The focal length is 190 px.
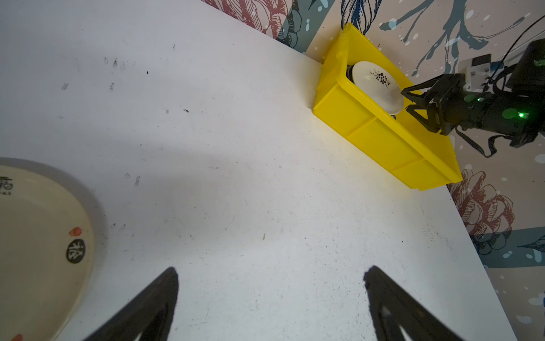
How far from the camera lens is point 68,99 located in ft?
0.670

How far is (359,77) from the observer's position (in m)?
0.453

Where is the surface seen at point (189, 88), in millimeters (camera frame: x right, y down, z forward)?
(-121, -107, 282)

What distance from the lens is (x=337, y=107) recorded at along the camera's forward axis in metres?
0.372

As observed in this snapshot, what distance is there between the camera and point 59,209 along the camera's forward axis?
0.537 feet

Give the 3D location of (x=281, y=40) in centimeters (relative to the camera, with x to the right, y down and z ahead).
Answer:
(2.5, -29.3, 47.7)

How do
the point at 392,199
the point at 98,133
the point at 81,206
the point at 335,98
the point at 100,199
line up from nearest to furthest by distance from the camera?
the point at 81,206 < the point at 100,199 < the point at 98,133 < the point at 335,98 < the point at 392,199

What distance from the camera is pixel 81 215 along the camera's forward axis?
16.3 centimetres

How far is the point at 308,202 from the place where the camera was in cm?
30.9

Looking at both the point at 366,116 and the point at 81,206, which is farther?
the point at 366,116

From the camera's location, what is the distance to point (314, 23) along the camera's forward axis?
0.457 m

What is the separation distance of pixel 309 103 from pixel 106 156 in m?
0.358

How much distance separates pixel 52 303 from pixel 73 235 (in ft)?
0.150

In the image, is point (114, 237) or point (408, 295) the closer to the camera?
point (408, 295)

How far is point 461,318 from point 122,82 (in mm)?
704

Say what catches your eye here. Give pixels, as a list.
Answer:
- lettered cream plate (38, 251)

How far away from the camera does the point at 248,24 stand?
17.21 inches

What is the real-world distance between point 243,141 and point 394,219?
0.352 meters
